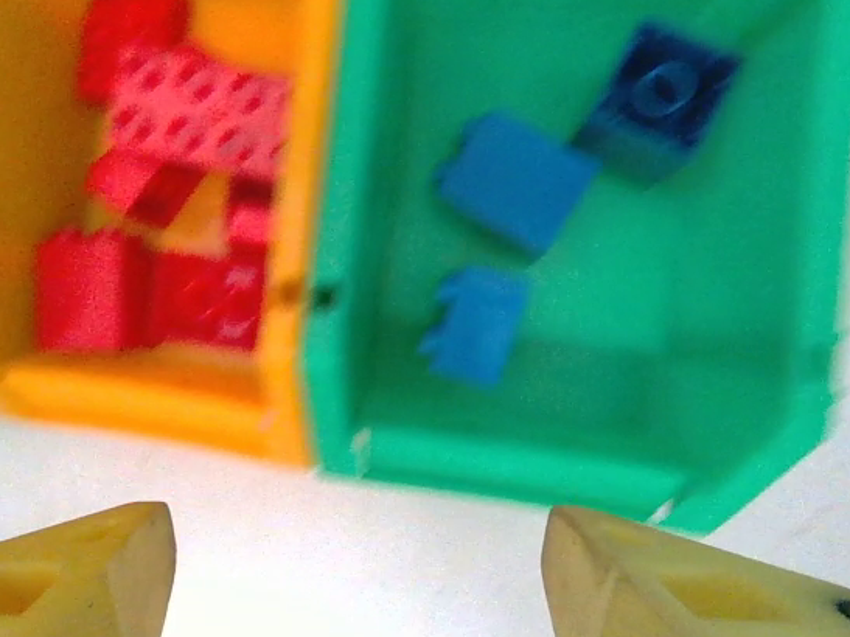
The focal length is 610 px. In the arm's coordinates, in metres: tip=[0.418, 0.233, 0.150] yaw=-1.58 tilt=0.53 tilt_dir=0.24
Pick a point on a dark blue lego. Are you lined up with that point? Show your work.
Dark blue lego: at (653, 117)
Where the gripper would land: (398, 442)
Offset right in the picture ≈ 0.072 m
Offset up in the picture ≈ 0.094 m
Picture right, in the arm's axes = (cos(yaw), sin(yaw)) = (cos(-1.58), sin(-1.58)) = (-0.009, -1.000)
Picture up, in the arm's axes = (-sin(yaw), cos(yaw)) = (1.000, -0.009)
Move = offset right × picture right + offset up × picture up = 0.072 × (-0.009, -1.000) + 0.094 × (1.000, -0.009) = (0.093, -0.073) m
Target = tip + move = (0.418, 0.233) + (0.093, -0.073) = (0.511, 0.160) m
Length of the move = √(0.093² + (-0.073)²) = 0.118 m
Lined up (within 0.02 m)? 0.118 ≥ 0.02, so no
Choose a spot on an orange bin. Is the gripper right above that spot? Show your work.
Orange bin: at (3, 143)
Where the gripper would land: (398, 442)
Offset right in the picture ≈ -0.126 m
Offset up in the picture ≈ 0.092 m
Picture right, in the arm's axes = (cos(yaw), sin(yaw)) = (cos(-1.58), sin(-1.58)) = (-0.009, -1.000)
Picture up, in the arm's axes = (-sin(yaw), cos(yaw)) = (1.000, -0.009)
Move = offset right × picture right + offset up × picture up = -0.126 × (-0.009, -1.000) + 0.092 × (1.000, -0.009) = (0.093, 0.125) m
Target = tip + move = (0.418, 0.233) + (0.093, 0.125) = (0.511, 0.358) m
Length of the move = √(0.093² + 0.125²) = 0.156 m
Lined up (within 0.02 m)? 0.156 ≥ 0.02, so no
